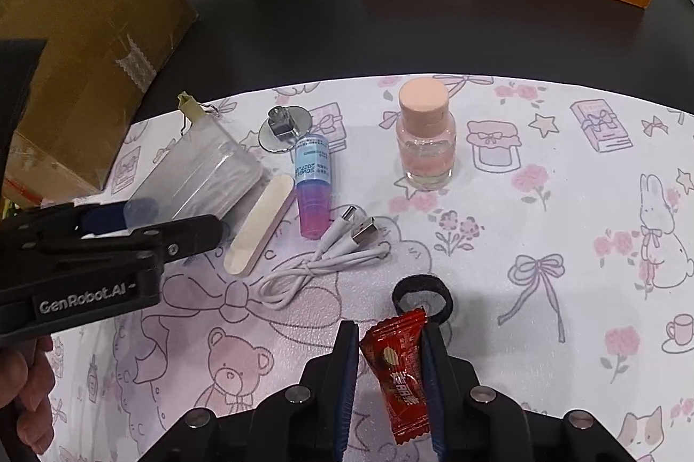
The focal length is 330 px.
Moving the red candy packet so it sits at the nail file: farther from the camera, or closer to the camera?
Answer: farther
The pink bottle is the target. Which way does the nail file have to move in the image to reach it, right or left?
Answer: right
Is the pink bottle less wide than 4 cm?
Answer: yes
